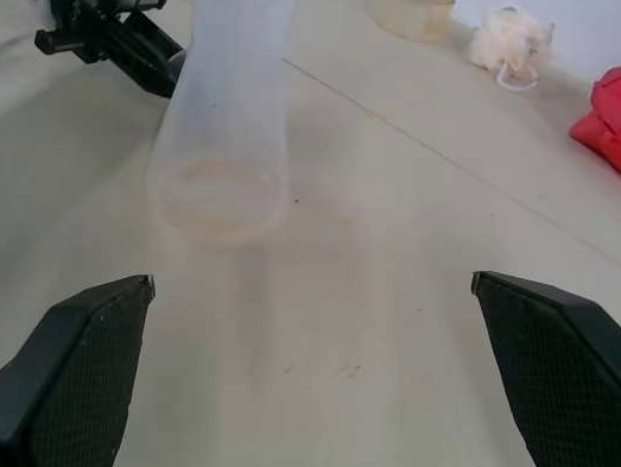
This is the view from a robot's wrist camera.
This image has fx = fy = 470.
Give the depth of point 255,431 relative to the camera. Give it in cm. Answer in JSON.
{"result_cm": 20.0}
Tell me whether point 483,180 is closer to the camera than point 603,175. Answer in JSON.
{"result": true}
At what distance from the camera does point 105,430 appear? Give it in cm. Answer in JSON.
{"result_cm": 7.1}
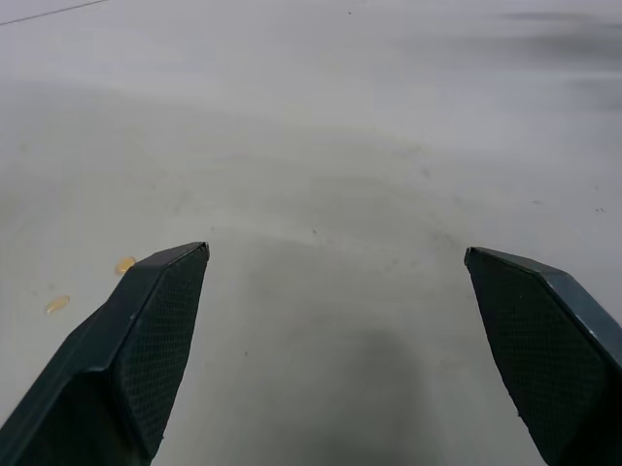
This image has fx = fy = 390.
Give the depth of point 567,379 relative to the camera. Give it in cm. Answer in JSON.
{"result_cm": 6.3}
Tell me whether point 585,376 is closer to the camera than point 308,327. Answer in JSON.
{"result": true}
At what distance from the camera does point 337,263 appear? Give it in cm. Answer in JSON.
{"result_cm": 12.8}
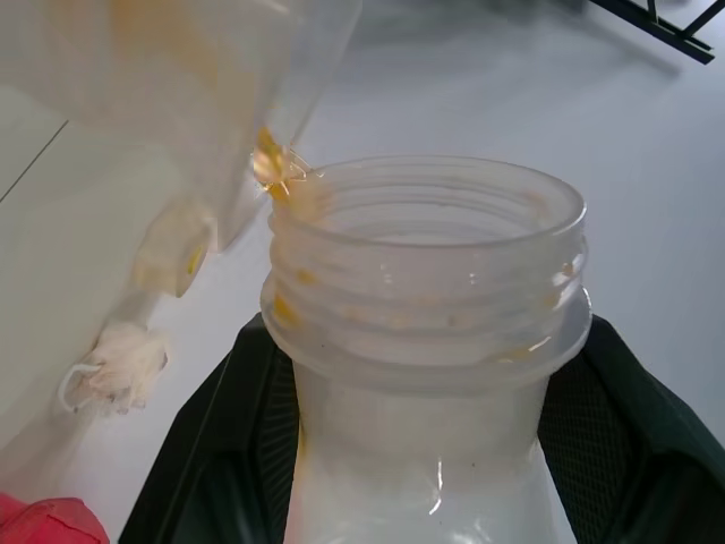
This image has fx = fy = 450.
Give the depth of point 248,419 relative to the camera. Give it in cm. Answer in JSON.
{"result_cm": 6.0}
Tell me whether point 36,138 is closer to the camera than point 522,441. Answer in JSON.
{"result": false}
At what distance from the camera does point 452,66 appear? Give it in cm. Answer in JSON.
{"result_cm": 79.8}
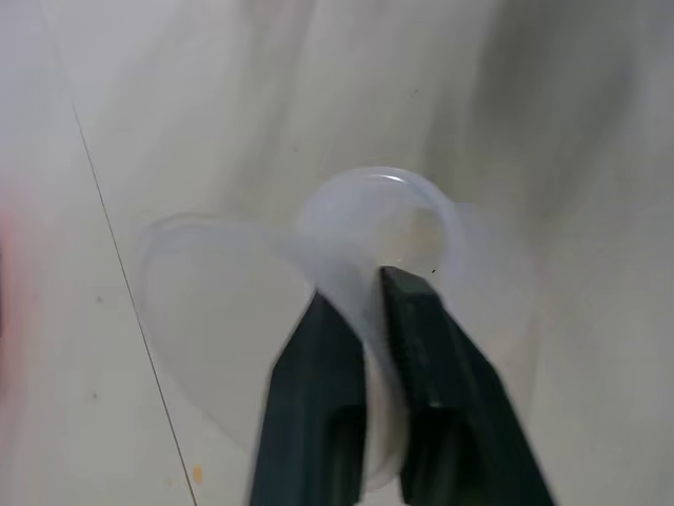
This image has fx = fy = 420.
Give the depth of point 270,123 relative to the camera. Give it in cm. Answer in JSON.
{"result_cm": 27.3}
Tell me whether point 394,287 is closer to the camera than point 101,297. Answer in JSON.
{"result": true}
At what distance from the camera does point 270,400 appear? Give it in cm. Answer in JSON.
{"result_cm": 6.1}
